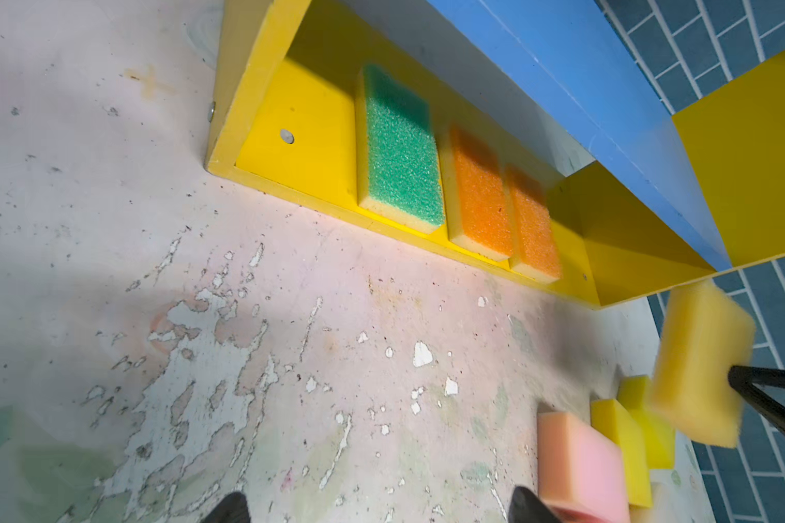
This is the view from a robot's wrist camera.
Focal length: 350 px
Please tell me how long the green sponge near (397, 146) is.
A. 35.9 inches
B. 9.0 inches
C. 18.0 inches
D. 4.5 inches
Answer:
D
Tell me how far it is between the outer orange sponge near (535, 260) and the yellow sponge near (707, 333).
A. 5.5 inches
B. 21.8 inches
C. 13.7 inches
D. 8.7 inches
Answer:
A
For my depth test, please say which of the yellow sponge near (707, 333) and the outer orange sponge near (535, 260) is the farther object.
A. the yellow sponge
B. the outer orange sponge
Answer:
B
